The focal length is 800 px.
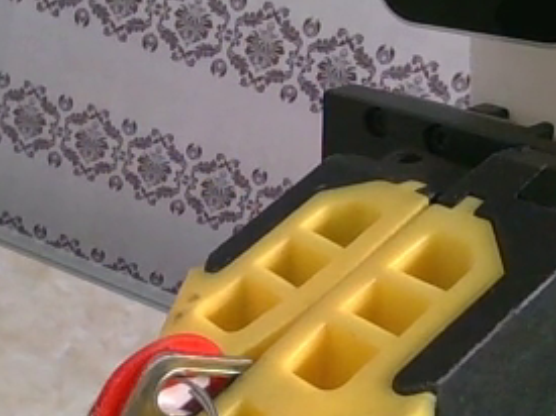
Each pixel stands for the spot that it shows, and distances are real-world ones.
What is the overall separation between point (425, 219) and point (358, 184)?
0.018 meters

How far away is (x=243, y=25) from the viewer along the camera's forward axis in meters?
0.623

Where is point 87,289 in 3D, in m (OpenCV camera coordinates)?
(-0.154, 0.066, 0.631)

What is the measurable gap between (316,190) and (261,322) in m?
0.033

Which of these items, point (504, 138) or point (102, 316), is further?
point (102, 316)

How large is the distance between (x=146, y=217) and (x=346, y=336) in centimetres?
61.1

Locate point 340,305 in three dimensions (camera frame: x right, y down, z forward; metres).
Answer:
(0.009, 0.015, 0.119)

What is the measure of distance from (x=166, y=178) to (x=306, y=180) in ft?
1.816

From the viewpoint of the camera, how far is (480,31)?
138 millimetres

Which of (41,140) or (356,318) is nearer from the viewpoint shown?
(356,318)

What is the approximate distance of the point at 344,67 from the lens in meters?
0.622

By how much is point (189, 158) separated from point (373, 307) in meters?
0.568

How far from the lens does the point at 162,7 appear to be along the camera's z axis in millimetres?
630

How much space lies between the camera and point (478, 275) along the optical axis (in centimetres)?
11.7

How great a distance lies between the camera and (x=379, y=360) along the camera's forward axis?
109mm

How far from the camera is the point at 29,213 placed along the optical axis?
0.735 m

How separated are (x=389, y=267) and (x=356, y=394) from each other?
2.4cm

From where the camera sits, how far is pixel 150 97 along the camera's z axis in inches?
26.14

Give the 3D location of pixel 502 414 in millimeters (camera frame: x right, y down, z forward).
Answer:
(32, 30, 116)

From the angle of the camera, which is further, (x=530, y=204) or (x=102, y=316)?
(x=102, y=316)

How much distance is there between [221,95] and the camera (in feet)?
2.135

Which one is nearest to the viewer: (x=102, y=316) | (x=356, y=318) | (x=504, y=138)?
(x=356, y=318)

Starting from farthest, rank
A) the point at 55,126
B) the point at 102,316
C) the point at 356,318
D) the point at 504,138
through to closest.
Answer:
the point at 55,126 > the point at 102,316 > the point at 504,138 > the point at 356,318
